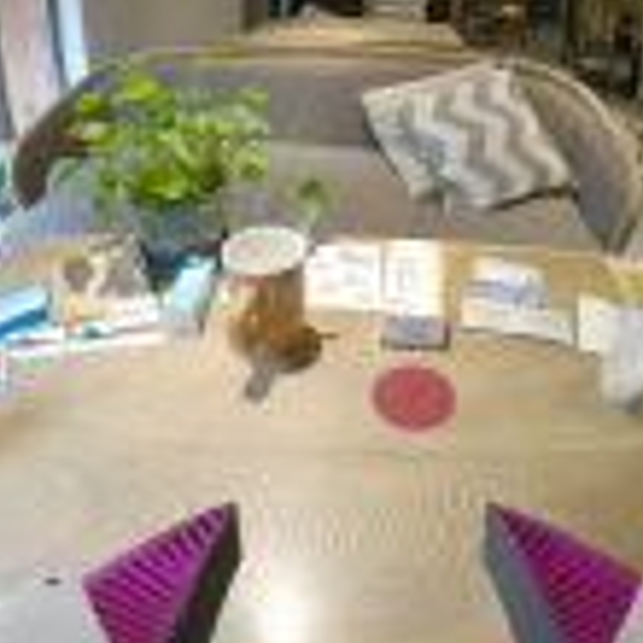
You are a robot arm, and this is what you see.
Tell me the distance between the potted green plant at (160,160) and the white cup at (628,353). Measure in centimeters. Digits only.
59.3
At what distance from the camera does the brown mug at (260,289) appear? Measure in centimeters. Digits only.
50.9
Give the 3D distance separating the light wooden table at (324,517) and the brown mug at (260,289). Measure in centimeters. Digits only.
22.9
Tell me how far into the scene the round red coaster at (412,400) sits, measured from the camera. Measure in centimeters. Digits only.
53.8
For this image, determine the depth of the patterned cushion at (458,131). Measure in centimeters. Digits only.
128.2
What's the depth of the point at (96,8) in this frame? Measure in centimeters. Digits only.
159.0
